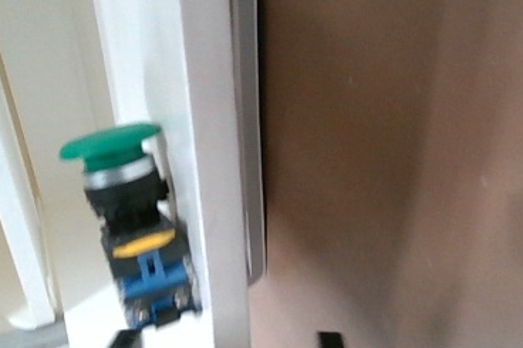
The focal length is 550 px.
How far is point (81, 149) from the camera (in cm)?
20.3
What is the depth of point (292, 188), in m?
0.324
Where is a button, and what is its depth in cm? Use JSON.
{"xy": [131, 229], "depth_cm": 20.9}
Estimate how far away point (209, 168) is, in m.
0.140
